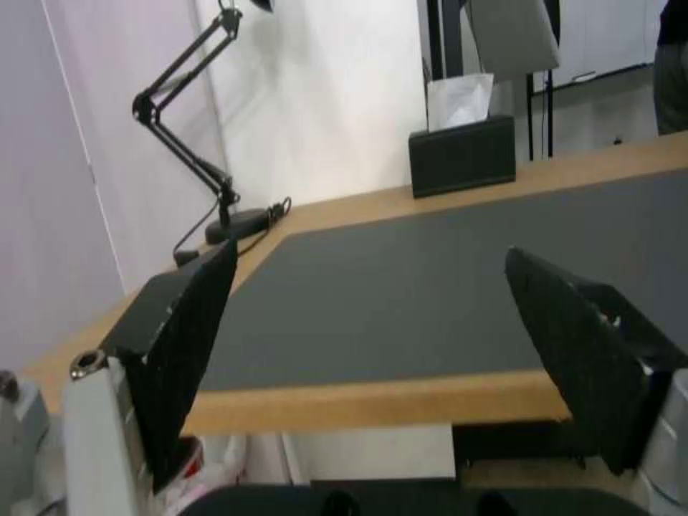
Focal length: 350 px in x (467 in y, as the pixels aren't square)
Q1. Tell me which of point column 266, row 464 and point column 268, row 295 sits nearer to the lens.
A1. point column 268, row 295

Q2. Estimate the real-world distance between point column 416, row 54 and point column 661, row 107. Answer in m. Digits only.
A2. 0.870

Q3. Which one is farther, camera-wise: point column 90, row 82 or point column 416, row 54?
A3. point column 90, row 82

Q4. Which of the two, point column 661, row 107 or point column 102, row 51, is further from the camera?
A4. point column 661, row 107

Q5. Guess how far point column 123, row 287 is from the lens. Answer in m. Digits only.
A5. 1.103

